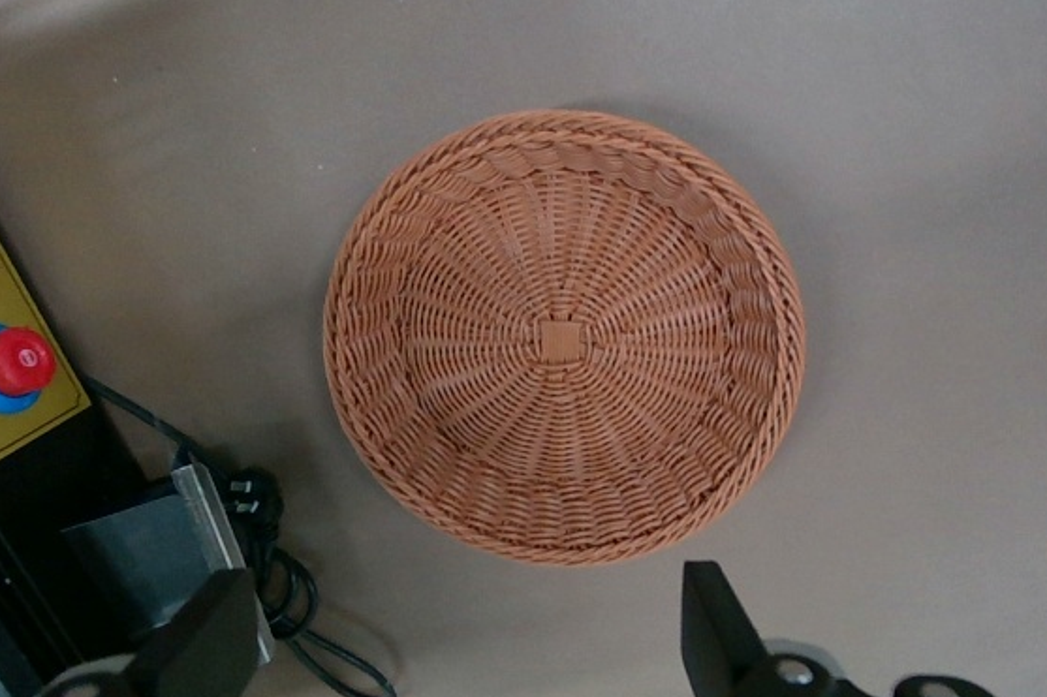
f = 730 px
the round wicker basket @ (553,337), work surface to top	2.3 in
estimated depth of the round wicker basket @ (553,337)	19.0 in
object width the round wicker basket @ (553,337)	11.3 in
